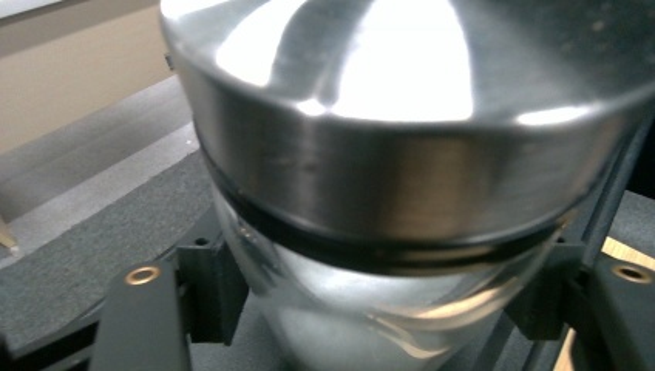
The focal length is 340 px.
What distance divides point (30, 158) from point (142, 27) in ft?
2.920

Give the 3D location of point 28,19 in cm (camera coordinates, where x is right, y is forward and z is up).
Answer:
(-87.7, 97.9, 48.8)

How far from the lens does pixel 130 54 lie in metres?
1.214

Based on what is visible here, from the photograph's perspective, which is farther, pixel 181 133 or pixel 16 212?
pixel 181 133

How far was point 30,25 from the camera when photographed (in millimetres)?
987

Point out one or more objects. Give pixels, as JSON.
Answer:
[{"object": "steel-lidded jar", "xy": [386, 155]}]

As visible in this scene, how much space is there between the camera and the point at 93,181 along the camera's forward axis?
4.653 ft

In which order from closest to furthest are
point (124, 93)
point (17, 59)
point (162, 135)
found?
point (17, 59)
point (124, 93)
point (162, 135)

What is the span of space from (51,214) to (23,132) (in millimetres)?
354

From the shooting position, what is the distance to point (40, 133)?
3.737 feet

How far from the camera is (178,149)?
1577 millimetres

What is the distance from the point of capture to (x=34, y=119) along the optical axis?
110.5cm

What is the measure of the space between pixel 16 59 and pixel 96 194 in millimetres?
559

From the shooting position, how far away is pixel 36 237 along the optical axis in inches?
47.95

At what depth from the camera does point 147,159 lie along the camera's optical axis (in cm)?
152.3

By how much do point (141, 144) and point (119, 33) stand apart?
1.895ft

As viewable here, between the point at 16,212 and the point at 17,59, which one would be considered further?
the point at 16,212

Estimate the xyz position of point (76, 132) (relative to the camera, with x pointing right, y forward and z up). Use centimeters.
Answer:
(-125.5, 166.1, 26.8)
